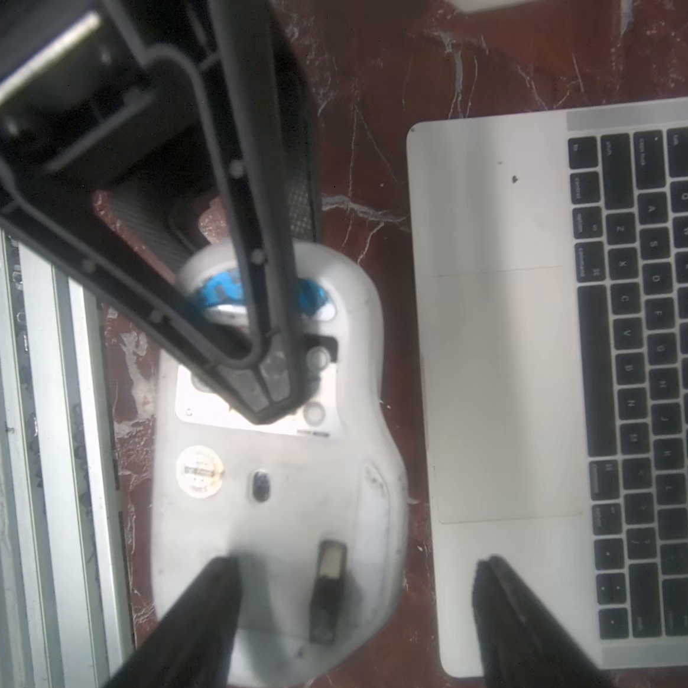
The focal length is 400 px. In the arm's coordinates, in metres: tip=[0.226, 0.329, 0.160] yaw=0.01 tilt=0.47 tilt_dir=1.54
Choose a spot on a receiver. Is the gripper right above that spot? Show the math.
Receiver: at (327, 583)
Spot straight below the gripper: (356, 576)
Offset right in the image ≈ -0.007 m
Offset up in the image ≈ 0.001 m
Image right, in the arm's axes = (cos(yaw), sin(yaw)) = (cos(0.01), sin(0.01)) = (1.000, 0.010)
Image up, in the arm's axes = (-sin(yaw), cos(yaw)) = (-0.010, 1.000)
Move = offset right × image right + offset up × image up = -0.007 × (1.000, 0.010) + 0.001 × (-0.010, 1.000) = (-0.007, 0.001) m
Goal = tip + move = (0.226, 0.329) + (-0.007, 0.001) = (0.219, 0.330) m
Length of the move = √((-0.007)² + 0.001²) = 0.007 m
Lined up (within 0.02 m)? 0.007 < 0.02, so yes
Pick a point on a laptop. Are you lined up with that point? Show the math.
Laptop: at (497, 394)
Spot straight below the gripper: (356, 576)
Offset right in the image ≈ 0.085 m
Offset up in the image ≈ 0.028 m
Image right, in the arm's axes = (cos(yaw), sin(yaw)) = (cos(0.01), sin(0.01)) = (1.000, 0.010)
Image up, in the arm's axes = (-sin(yaw), cos(yaw)) = (-0.010, 1.000)
Move = offset right × image right + offset up × image up = 0.085 × (1.000, 0.010) + 0.028 × (-0.010, 1.000) = (0.085, 0.029) m
Goal = tip + move = (0.226, 0.329) + (0.085, 0.029) = (0.311, 0.358) m
Length of the move = √(0.085² + 0.029²) = 0.090 m
Lined up (within 0.02 m)? 0.090 ≥ 0.02, so no
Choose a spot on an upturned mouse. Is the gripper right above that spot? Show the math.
Upturned mouse: at (275, 491)
Spot straight below the gripper: (356, 576)
Offset right in the image ≈ -0.020 m
Offset up in the image ≈ 0.019 m
Image right, in the arm's axes = (cos(yaw), sin(yaw)) = (cos(0.01), sin(0.01)) = (1.000, 0.010)
Image up, in the arm's axes = (-sin(yaw), cos(yaw)) = (-0.010, 1.000)
Move = offset right × image right + offset up × image up = -0.020 × (1.000, 0.010) + 0.019 × (-0.010, 1.000) = (-0.020, 0.019) m
Goal = tip + move = (0.226, 0.329) + (-0.020, 0.019) = (0.206, 0.348) m
Length of the move = √((-0.020)² + 0.019²) = 0.028 m
Lined up (within 0.02 m)? 0.028 ≥ 0.02, so no
